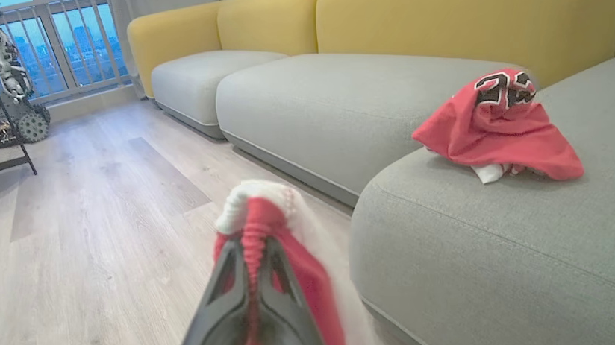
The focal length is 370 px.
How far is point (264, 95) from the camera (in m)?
1.338
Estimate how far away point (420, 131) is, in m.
0.543
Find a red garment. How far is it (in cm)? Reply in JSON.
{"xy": [492, 127], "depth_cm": 46.8}
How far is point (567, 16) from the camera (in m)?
0.908
